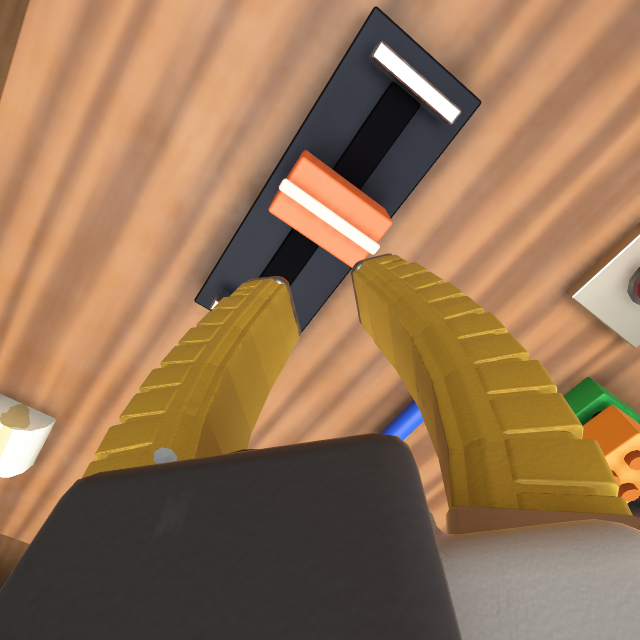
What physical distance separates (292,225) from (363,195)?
53 millimetres

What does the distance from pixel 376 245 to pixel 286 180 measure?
0.069 m

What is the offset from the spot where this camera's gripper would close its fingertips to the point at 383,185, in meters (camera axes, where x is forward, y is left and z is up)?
(0.126, -0.043, 0.089)

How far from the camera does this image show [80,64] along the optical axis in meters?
0.283

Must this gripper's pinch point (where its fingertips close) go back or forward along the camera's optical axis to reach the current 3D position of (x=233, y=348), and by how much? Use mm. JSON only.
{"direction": "back", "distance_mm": 46}

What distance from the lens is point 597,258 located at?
34.6cm

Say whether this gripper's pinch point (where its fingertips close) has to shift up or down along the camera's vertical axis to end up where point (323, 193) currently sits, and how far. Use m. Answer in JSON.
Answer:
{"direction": "up", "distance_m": 0.070}

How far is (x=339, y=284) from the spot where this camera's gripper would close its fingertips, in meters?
0.165

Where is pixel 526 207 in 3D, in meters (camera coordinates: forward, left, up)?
(0.326, -0.163, 0.089)

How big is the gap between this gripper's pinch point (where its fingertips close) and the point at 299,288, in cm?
16.6

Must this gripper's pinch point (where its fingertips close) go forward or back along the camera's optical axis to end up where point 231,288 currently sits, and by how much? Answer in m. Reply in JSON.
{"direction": "forward", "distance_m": 0.165}

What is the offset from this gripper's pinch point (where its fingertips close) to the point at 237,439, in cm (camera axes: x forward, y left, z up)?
(-5.4, 2.5, -4.0)

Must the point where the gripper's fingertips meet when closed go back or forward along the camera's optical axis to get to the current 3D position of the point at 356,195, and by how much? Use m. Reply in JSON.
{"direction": "forward", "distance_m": 0.086}

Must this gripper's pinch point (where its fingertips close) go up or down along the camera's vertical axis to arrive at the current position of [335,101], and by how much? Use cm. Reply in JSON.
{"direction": "up", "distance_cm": 13.5}

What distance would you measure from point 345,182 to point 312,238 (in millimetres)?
43

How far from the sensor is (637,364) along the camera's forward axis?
1.298ft

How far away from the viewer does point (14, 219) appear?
0.334 metres

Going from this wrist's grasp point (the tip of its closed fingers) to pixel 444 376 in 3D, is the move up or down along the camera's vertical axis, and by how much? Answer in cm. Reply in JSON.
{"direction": "down", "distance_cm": 2.0}

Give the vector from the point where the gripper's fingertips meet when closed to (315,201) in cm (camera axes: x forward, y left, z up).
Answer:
(8.4, 0.5, 6.5)

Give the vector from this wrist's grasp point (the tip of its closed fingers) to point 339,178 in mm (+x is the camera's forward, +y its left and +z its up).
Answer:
(98, -10, 84)
